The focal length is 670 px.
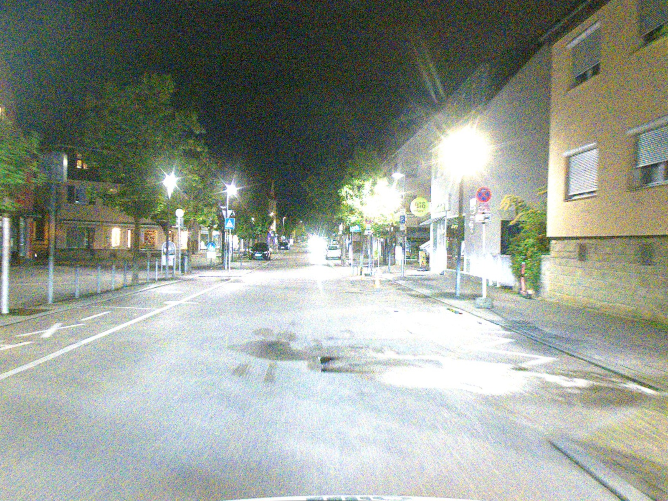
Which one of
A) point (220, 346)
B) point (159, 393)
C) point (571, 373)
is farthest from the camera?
point (220, 346)

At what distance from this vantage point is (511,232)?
2792 centimetres

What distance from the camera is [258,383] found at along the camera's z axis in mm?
7763

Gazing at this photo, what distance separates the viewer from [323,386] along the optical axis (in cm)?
764

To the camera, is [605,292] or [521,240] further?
[521,240]

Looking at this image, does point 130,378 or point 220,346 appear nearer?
point 130,378

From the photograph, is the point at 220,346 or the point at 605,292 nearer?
the point at 220,346

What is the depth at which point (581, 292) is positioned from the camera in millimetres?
18292

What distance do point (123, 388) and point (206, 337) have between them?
431 centimetres

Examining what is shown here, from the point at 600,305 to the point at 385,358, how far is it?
9.44 metres

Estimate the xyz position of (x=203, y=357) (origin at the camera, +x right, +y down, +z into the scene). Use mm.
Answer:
(-1866, 1455, 9625)

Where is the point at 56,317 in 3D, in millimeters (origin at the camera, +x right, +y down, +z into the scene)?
(-5886, 1353, 14226)

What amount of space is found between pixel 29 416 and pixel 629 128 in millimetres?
13974

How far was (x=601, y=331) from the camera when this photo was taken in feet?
41.1

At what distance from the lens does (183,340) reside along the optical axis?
11.4 m

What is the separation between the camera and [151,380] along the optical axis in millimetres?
7939

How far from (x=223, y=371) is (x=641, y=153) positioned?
11149 millimetres

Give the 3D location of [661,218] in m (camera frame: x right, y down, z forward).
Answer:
(6.79, -0.64, 14.07)

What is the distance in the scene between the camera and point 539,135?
27.8m

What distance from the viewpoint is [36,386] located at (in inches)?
297

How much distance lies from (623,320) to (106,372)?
1089cm

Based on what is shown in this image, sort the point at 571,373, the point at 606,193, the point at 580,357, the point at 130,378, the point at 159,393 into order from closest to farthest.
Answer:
the point at 159,393 < the point at 130,378 < the point at 571,373 < the point at 580,357 < the point at 606,193

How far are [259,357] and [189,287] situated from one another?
16876 mm
